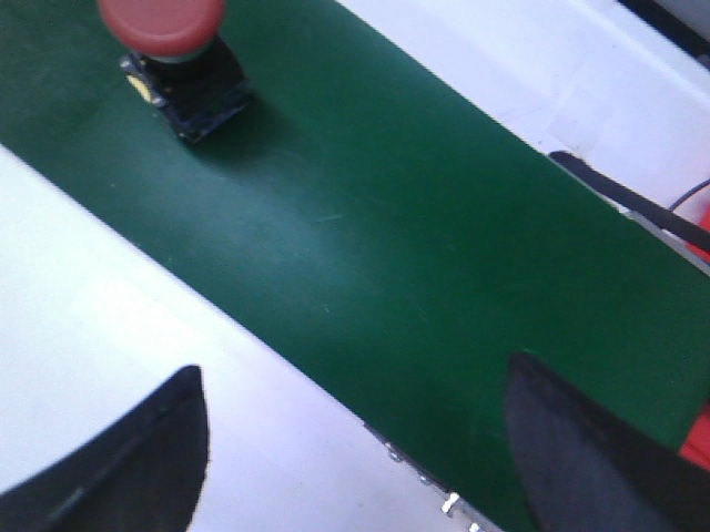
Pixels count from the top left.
Measure the straight-line distance from the surface at (x=459, y=252) to the surface at (x=99, y=231).
[A] 10.9 in
[B] 7.7 in
-> [B]
How far back from the lens is the surface at (x=314, y=261)?
[A] 9.3 in
[B] 4.4 in
[C] 19.9 in
-> [A]
Tell me the distance from the camera to the surface at (x=99, y=231).
[A] 11.8 in
[B] 3.4 in
[C] 6.4 in
[D] 1.8 in
-> [A]
I'd like the distance from the camera to the surface at (x=643, y=61).
[A] 14.1 in
[B] 23.1 in
-> [A]
Out of the surface at (x=459, y=252) and the surface at (x=417, y=20), which is closer in?
[A] the surface at (x=459, y=252)
[B] the surface at (x=417, y=20)
-> [A]
